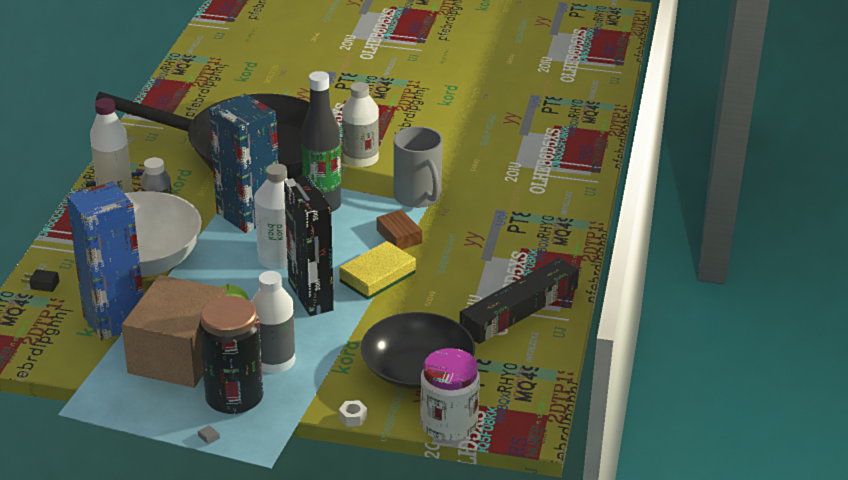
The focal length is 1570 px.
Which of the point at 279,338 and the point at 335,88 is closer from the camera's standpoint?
the point at 279,338

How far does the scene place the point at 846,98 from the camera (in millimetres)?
4370

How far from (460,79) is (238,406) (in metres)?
0.969

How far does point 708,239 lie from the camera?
359.3cm

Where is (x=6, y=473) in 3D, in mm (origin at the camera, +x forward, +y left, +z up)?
(3114, 826, -462)

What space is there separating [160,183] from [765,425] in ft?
4.815

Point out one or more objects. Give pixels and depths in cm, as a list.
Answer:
- sponge [377, 270]: 232.0 cm
- nut [350, 417]: 207.6 cm

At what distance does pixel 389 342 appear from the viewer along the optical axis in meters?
2.210

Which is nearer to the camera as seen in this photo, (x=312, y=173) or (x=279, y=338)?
(x=279, y=338)

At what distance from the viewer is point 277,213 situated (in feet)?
7.567

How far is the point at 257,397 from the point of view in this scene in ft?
6.890

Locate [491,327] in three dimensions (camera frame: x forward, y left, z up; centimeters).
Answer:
(223.1, -9.6, -12.4)

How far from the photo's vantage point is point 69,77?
4.404 meters

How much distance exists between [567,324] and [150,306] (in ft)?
1.947

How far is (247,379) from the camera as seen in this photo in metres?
2.067

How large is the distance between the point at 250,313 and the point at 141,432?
21.7 cm

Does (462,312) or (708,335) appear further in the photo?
(708,335)

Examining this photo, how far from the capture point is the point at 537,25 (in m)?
3.024
